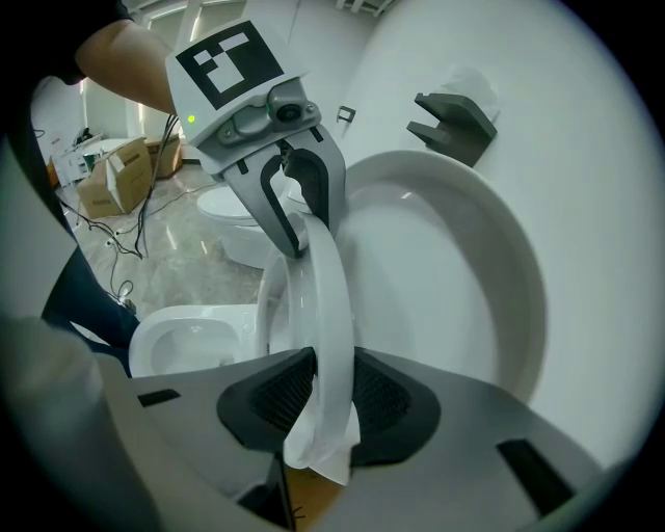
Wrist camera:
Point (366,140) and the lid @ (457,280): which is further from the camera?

Point (366,140).

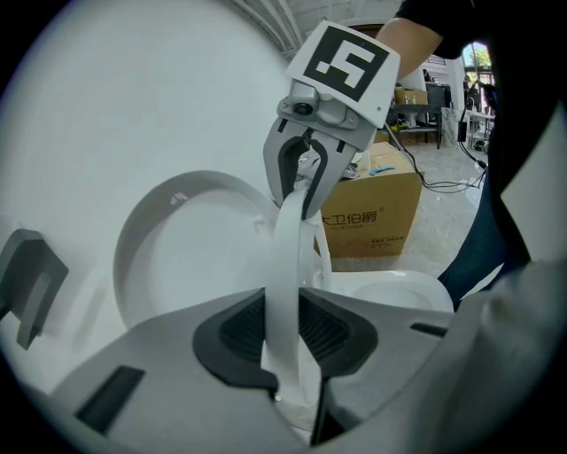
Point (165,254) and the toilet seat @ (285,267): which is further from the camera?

Point (165,254).

